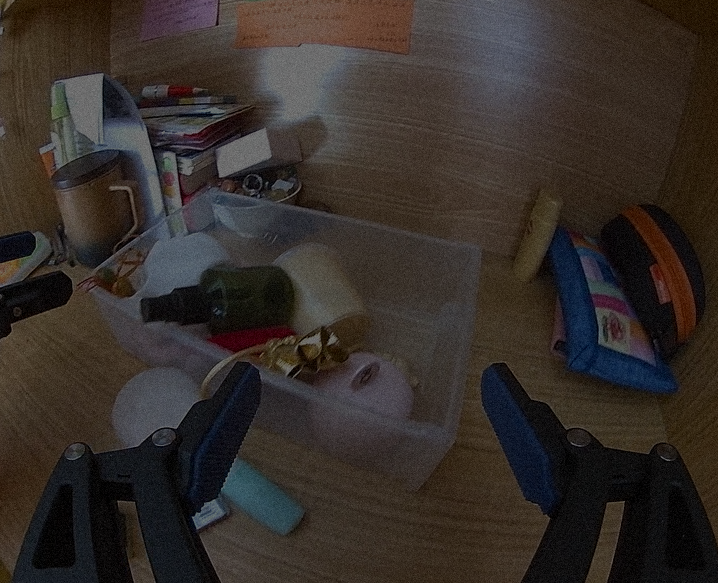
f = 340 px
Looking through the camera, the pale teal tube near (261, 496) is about 158mm away.
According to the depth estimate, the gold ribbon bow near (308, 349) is 169mm from the camera.
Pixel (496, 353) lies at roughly 271mm from the camera.
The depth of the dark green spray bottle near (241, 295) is 186mm.
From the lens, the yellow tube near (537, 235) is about 311mm away.
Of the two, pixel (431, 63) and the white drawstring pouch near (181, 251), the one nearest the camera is the white drawstring pouch near (181, 251).
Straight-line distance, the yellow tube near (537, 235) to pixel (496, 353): 134mm.
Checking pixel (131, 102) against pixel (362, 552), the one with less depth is pixel (362, 552).
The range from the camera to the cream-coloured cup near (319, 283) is 225mm.
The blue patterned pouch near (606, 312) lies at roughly 220mm from the camera.
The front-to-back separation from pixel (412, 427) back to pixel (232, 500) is 23mm.
